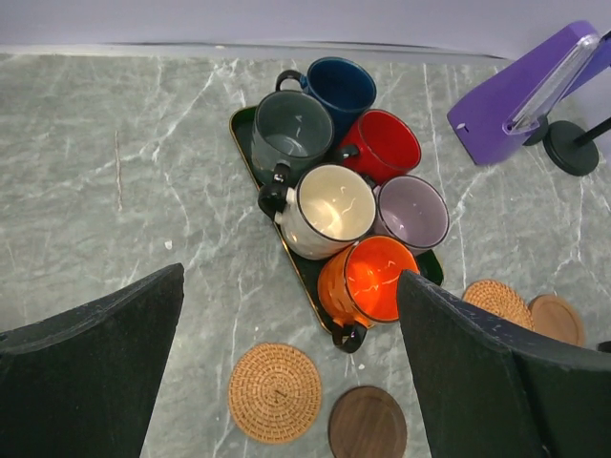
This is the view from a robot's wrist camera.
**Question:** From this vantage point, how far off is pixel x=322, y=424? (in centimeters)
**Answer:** It's about 39.2 centimeters away.

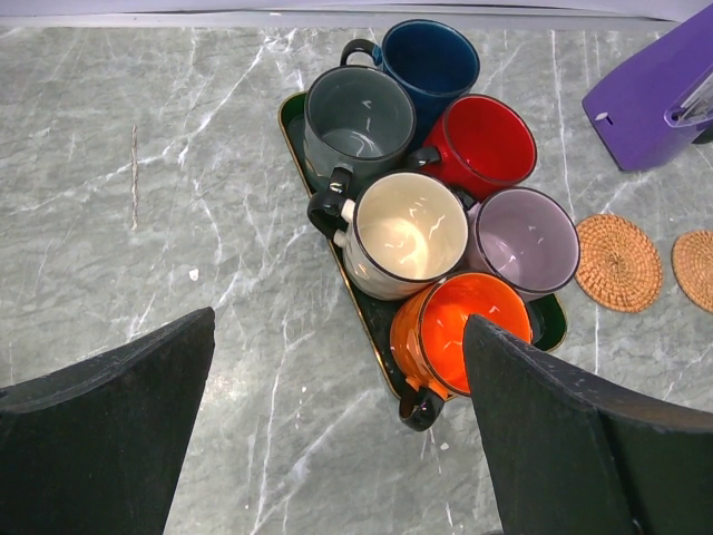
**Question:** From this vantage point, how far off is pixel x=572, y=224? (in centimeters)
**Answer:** It's about 34.8 centimeters away.

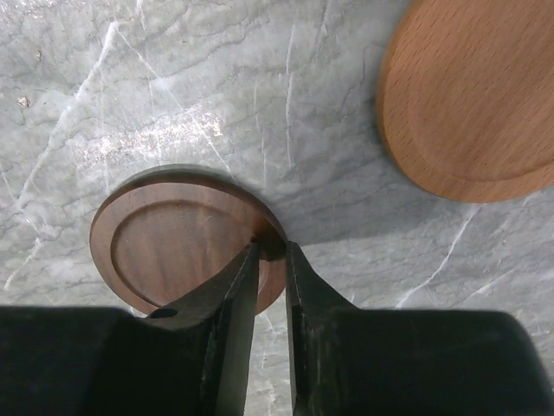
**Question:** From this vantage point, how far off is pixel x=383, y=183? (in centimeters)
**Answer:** It's about 13.8 centimeters away.

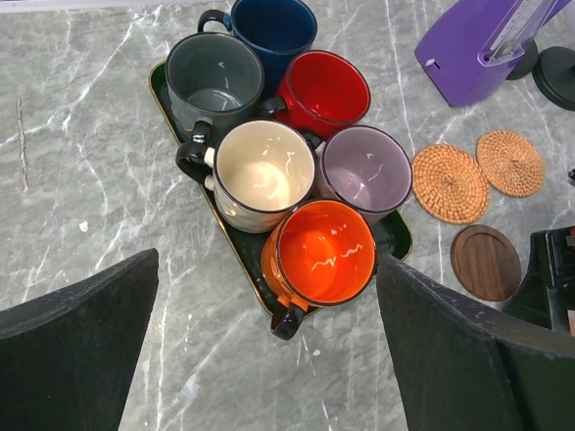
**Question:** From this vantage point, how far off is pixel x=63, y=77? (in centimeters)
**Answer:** It's about 41.3 centimeters away.

